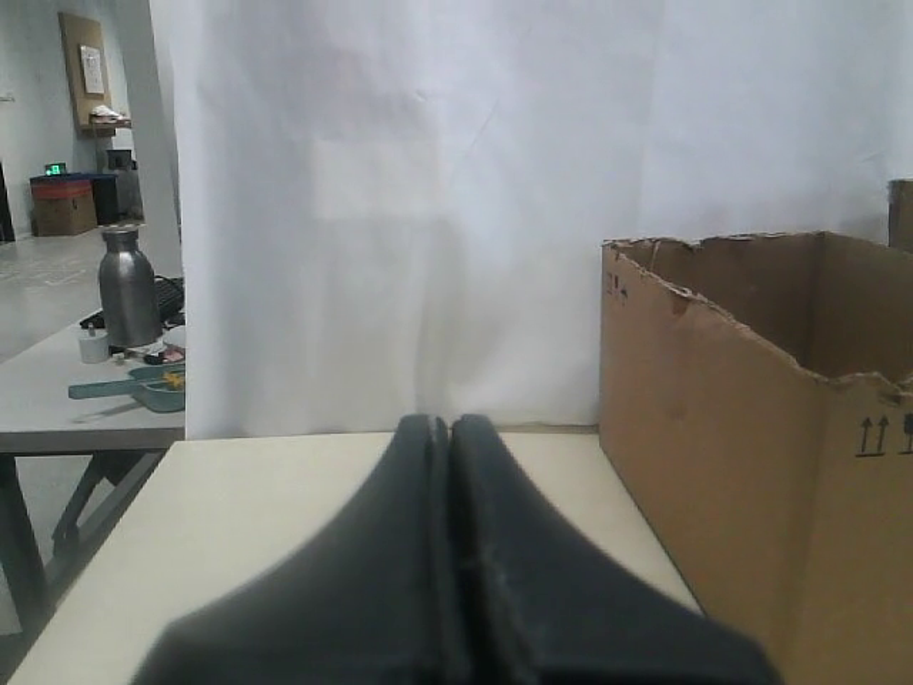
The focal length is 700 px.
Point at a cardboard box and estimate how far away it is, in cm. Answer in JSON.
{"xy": [64, 206], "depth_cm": 523.8}
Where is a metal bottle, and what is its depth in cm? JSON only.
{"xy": [124, 271], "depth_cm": 109.8}
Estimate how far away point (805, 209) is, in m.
0.70
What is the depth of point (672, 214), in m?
0.70
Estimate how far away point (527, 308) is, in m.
0.72
